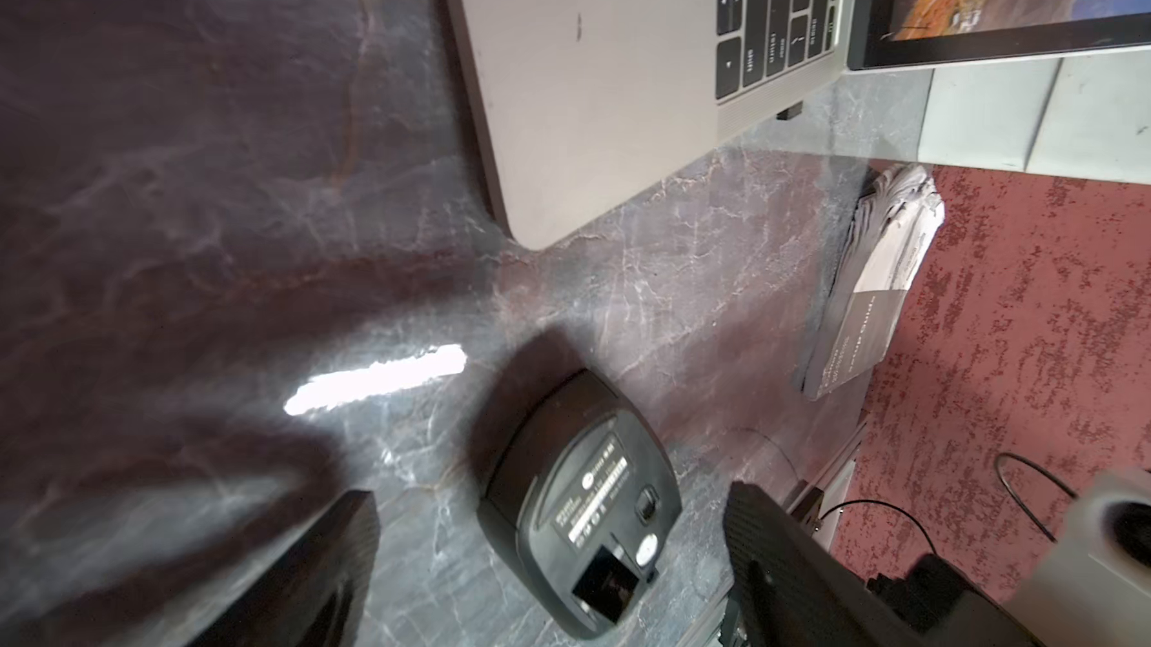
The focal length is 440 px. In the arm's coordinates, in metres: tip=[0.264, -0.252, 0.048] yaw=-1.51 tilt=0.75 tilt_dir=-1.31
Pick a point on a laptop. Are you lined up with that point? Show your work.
Laptop: pixel (657, 8)
Spot straight below the gripper: (464, 423)
Error right in the picture: about 0.062 m
Error up in the picture: about 0.101 m
Picture right, in the arm's axes = (cos(yaw), sin(yaw)) = (cos(-1.51), sin(-1.51)) = (0.061, -0.998)
Picture up, in the arm's axes = (-sin(yaw), cos(yaw)) = (0.998, 0.061)
Move = error right * picture right + error up * picture up = 0.062 * (0.061, -0.998) + 0.101 * (0.998, 0.061) = (0.105, -0.056) m
Goal = tip + move = (0.264, -0.252) + (0.105, -0.056) = (0.369, -0.308) m
Length of the move = sqrt(0.105^2 + (-0.056)^2) = 0.119 m
Lined up (within 0.02 m)? 0.119 >= 0.02, so no
